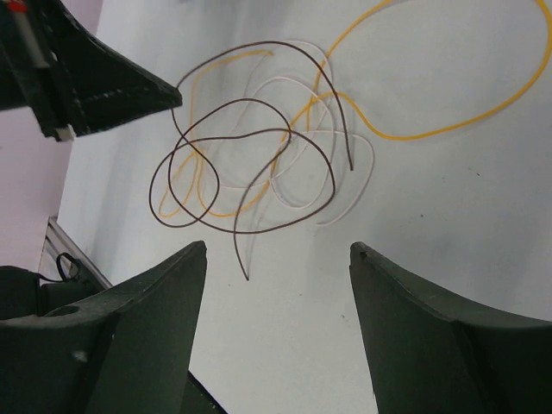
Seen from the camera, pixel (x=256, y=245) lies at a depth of 302 millimeters.
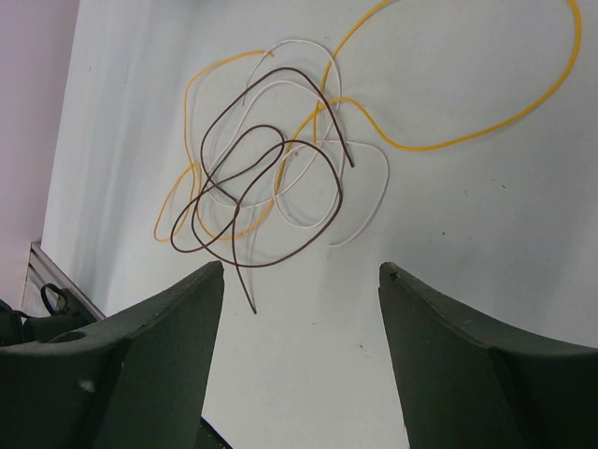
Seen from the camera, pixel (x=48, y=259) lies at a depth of 638 millimeters.
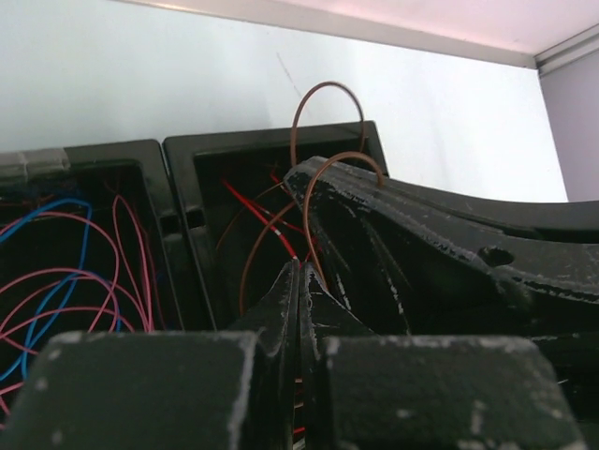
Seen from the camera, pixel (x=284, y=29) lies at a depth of 287 millimeters.
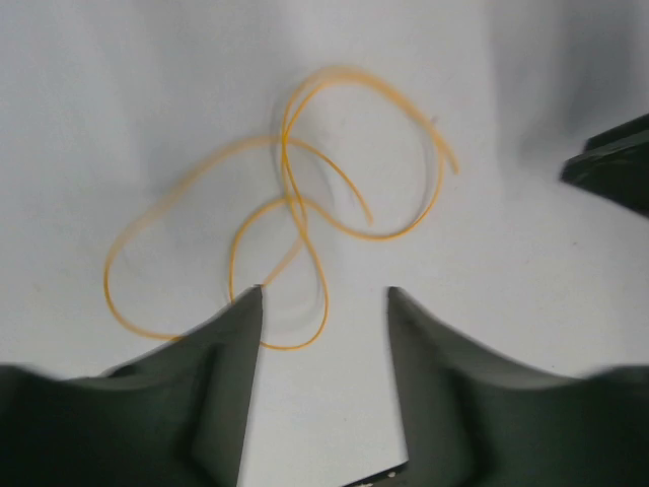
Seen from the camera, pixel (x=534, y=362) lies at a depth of 309 millimeters.
